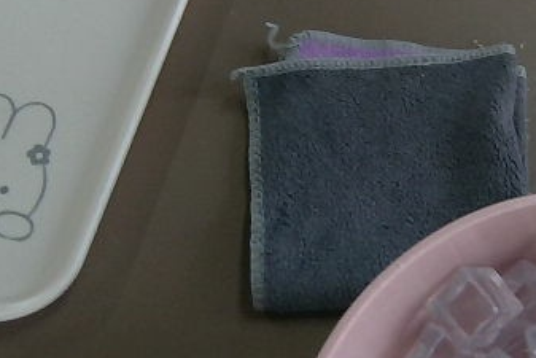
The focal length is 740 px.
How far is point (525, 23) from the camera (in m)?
0.369
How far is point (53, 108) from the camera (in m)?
0.340
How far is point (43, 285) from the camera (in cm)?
31.3
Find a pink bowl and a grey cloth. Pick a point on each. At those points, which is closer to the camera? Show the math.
Pink bowl: pixel (508, 231), depth ≈ 25.0 cm
Grey cloth: pixel (380, 139), depth ≈ 33.5 cm
Depths: 25.0 < 33.5
Answer: pink bowl
